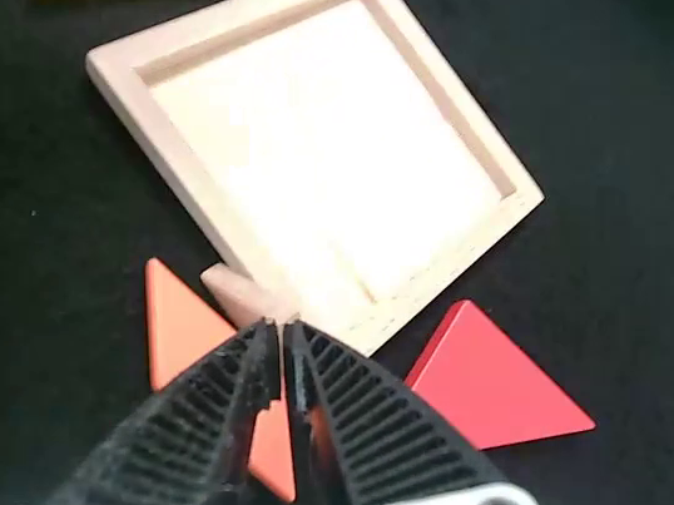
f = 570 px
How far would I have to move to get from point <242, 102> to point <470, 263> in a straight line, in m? About 0.094 m.
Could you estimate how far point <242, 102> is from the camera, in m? About 0.183 m.
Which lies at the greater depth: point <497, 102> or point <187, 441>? Point <497, 102>.
